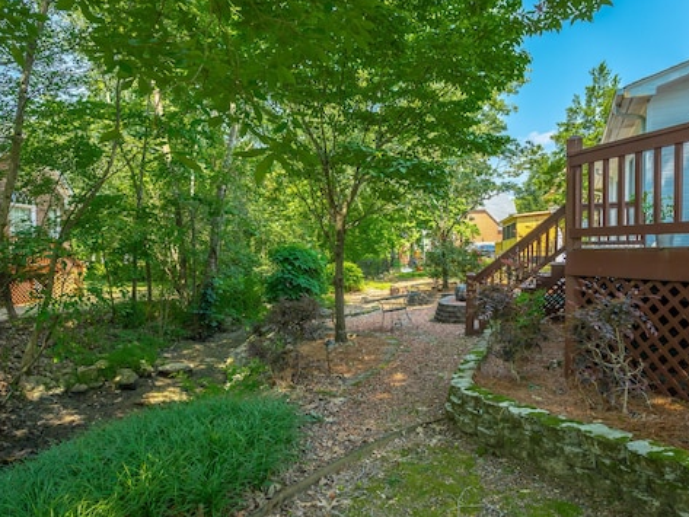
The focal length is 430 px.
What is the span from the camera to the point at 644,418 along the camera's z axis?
10.3 feet

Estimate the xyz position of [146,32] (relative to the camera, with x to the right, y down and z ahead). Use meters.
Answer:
(-1.00, -1.15, 2.23)

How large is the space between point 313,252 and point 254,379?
17.6ft

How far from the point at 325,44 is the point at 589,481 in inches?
124

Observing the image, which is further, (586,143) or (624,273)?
(586,143)

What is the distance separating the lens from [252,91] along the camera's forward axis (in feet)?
7.73

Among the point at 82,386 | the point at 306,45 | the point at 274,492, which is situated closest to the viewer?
the point at 306,45

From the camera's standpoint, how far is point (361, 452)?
3.62m

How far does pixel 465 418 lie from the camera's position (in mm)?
3753

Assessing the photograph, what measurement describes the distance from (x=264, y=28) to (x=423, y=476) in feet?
10.4

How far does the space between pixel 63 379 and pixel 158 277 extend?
10.7ft

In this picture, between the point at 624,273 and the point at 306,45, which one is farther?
the point at 624,273

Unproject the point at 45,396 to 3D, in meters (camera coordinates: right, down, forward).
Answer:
(-4.44, 2.06, 6.57)

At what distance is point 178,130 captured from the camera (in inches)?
280

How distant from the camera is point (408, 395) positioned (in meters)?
4.88

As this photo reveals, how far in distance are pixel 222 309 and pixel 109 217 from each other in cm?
386

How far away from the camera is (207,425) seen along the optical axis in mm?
3535

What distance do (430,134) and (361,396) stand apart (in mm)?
4374

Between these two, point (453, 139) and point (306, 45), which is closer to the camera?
point (306, 45)

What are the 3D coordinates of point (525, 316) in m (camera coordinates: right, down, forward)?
(1.99, 0.64, 4.60)

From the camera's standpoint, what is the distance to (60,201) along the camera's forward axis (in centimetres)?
781

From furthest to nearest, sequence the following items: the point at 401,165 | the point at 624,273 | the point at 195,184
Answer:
the point at 195,184
the point at 401,165
the point at 624,273

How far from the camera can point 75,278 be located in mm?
7924
